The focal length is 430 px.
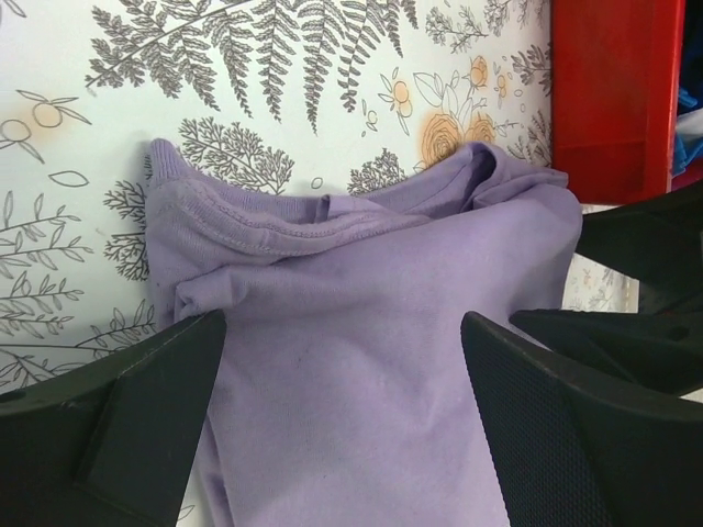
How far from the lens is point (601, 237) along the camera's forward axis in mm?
283

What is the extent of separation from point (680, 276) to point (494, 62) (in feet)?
0.567

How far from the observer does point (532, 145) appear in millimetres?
304

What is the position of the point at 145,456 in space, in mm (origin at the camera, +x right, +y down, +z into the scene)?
(-43, 41, 93)

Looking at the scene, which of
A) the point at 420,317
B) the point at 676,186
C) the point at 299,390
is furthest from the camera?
the point at 676,186

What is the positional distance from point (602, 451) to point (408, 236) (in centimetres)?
13.1

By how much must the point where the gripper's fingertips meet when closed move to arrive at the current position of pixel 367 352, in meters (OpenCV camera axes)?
(0.012, 0.020, 0.042)

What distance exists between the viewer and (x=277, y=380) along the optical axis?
0.172 metres

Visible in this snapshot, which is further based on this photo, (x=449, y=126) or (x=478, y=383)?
(x=449, y=126)

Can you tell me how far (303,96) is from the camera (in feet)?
0.565

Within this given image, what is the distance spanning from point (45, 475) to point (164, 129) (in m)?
0.108

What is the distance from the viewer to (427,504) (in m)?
0.229

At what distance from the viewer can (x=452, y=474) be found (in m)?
0.238

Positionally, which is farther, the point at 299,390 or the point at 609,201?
the point at 609,201

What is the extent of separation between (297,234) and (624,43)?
252mm

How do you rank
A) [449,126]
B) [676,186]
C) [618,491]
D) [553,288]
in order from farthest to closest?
1. [676,186]
2. [553,288]
3. [449,126]
4. [618,491]

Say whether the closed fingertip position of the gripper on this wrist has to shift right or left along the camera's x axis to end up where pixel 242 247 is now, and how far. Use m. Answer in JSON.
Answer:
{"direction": "left", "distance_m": 0.033}

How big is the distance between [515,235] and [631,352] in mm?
82

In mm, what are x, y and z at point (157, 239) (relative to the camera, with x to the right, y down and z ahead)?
(-58, -9, 135)

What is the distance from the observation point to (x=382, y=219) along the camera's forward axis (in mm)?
195

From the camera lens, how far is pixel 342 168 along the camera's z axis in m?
0.190

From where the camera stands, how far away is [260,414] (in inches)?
6.64

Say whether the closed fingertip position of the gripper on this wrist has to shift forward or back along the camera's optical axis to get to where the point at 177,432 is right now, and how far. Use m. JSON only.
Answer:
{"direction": "back", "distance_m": 0.039}

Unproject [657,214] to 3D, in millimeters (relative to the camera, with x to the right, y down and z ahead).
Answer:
(190, -32, 257)

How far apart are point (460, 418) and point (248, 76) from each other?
0.202 meters

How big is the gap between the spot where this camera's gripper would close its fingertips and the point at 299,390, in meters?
0.046
